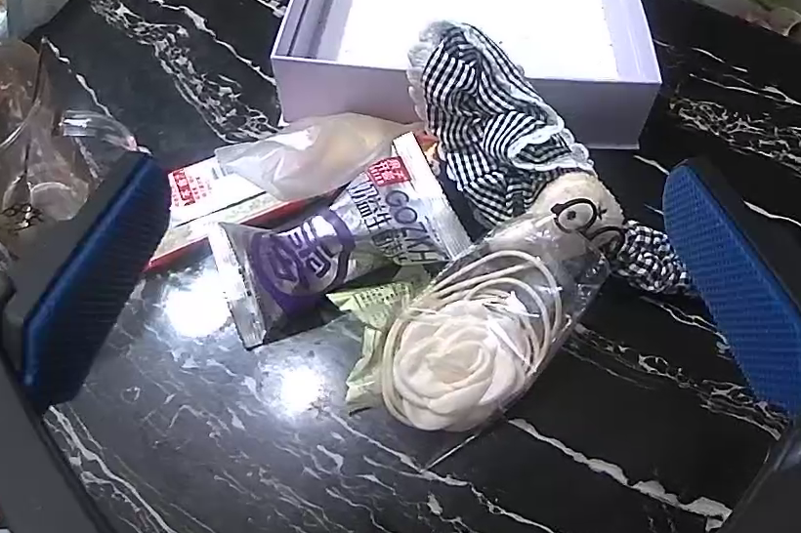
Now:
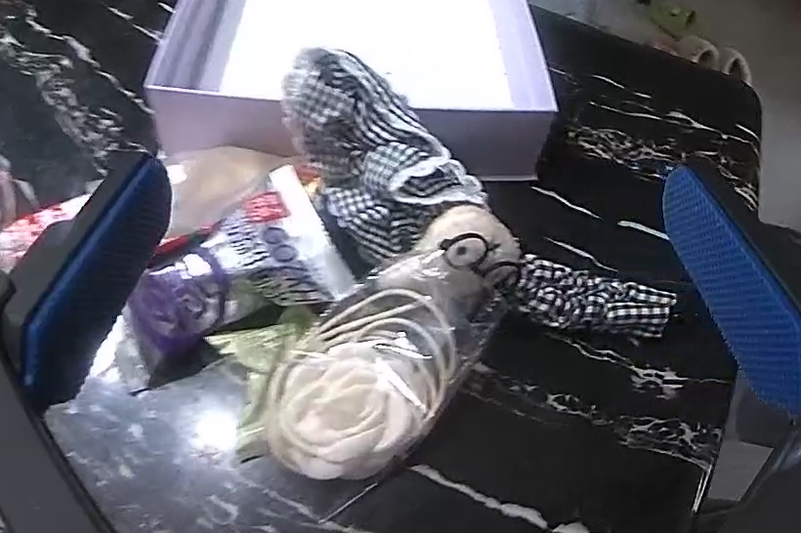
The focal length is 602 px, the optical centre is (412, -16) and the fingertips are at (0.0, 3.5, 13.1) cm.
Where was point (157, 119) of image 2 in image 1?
[278, 86]
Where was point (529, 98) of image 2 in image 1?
[635, 69]
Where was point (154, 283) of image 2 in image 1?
[280, 244]
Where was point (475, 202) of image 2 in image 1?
[584, 169]
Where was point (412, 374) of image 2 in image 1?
[519, 331]
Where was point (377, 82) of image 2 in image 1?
[498, 53]
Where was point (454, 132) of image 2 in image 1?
[565, 101]
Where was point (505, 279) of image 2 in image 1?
[609, 244]
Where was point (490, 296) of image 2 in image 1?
[596, 259]
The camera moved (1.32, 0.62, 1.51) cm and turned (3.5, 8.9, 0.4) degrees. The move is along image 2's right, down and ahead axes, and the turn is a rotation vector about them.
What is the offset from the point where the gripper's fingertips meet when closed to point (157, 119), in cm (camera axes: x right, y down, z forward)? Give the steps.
Match in image 1: (278, 86)
Lens distortion: too large to triangulate
Depth by eye ≈ 30.3 cm
Right of the camera ≈ -13.9 cm
Down from the camera ≈ 7.4 cm
Offset = (right, down, depth) − fingertips = (-13.9, 7.4, 30.3) − (0.0, 3.5, 13.1) = (-13.9, 3.9, 17.2) cm
Between the fingers? no
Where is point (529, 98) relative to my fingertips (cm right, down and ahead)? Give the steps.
Match in image 1: (635, 69)
Lens distortion: small
With the camera's turn undone = (635, 69) rotated by (-3.5, -8.9, -0.4) degrees = (536, 101)
Disparity in x = 536 − 529 = 7 px, too small to triangulate
Depth by eye ≈ 35.3 cm
Right of the camera ≈ 7.1 cm
Down from the camera ≈ 6.9 cm
Offset = (right, down, depth) − fingertips = (7.1, 6.9, 35.3) − (0.0, 3.5, 13.1) = (7.1, 3.4, 22.2) cm
Between the fingers? no
